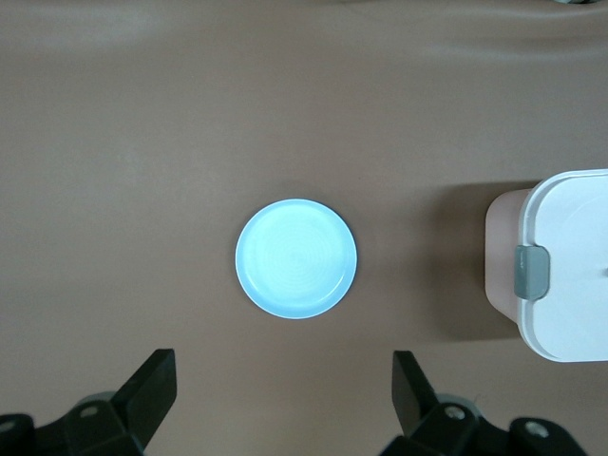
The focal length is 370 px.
Query: Give the straight-line distance between the empty light-blue plate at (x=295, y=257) and the tool tip. (in cm)
Result: Close to 41.3 cm.
Query: Left or right: which way must the jaws travel to line up with the big white box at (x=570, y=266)?
Result: Right for the big white box.
Query: tcp to the big white box along the approach axis, how far
(in cm)
Result: Estimated 27.6 cm.
